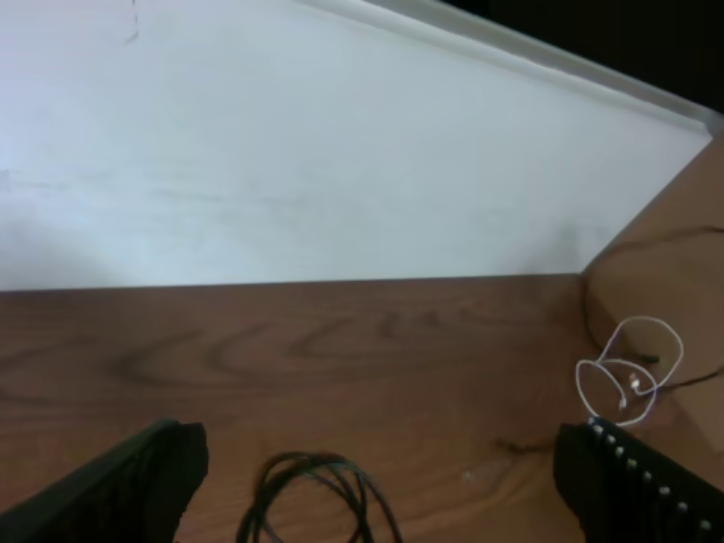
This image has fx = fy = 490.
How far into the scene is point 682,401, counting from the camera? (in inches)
34.1 inches.
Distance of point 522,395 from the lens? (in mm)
717 millimeters.
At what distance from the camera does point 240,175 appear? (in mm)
509 millimeters.
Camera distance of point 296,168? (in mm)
529 millimeters.
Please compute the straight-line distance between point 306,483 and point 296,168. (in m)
0.328 meters.
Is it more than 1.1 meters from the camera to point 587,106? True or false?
False.
